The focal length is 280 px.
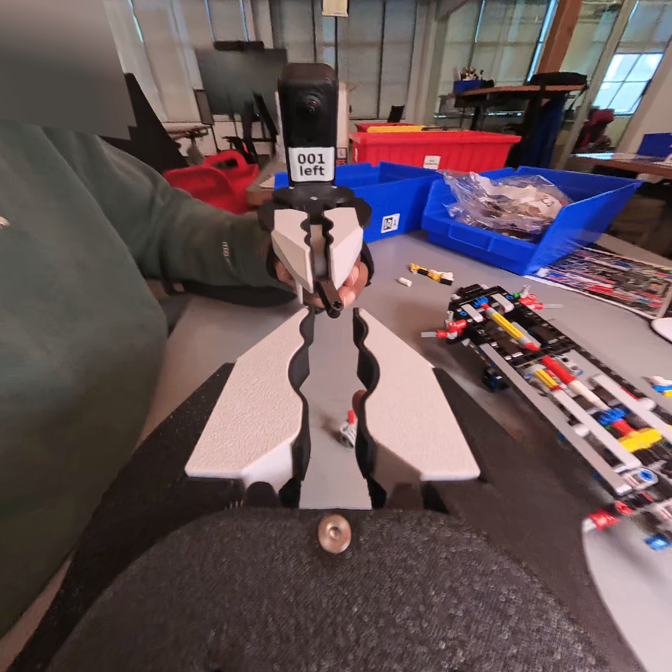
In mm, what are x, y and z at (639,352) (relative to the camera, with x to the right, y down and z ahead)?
(314, 17, 292)

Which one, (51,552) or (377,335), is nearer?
(377,335)

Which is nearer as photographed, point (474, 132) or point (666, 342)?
point (666, 342)

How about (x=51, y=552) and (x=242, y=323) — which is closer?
(x=51, y=552)

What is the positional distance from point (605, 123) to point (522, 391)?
6.605 meters

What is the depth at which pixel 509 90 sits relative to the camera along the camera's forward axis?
8.134 feet

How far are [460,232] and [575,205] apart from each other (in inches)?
5.66

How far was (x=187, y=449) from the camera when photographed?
68 mm

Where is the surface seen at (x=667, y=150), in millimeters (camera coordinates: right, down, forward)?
(1843, -1031, 1569)

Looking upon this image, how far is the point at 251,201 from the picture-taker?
0.721 m

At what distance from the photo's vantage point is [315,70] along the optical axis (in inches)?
8.02

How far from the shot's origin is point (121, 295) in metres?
0.250

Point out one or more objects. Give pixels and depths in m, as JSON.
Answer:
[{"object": "counter", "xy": [400, 254], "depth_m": 0.495}, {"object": "black pin", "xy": [329, 296], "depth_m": 0.149}]

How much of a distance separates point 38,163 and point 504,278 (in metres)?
0.522

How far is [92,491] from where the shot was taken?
17.3 cm

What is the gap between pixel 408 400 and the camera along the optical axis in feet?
0.266

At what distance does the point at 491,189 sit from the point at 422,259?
0.716 feet

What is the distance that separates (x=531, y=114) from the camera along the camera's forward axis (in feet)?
8.344
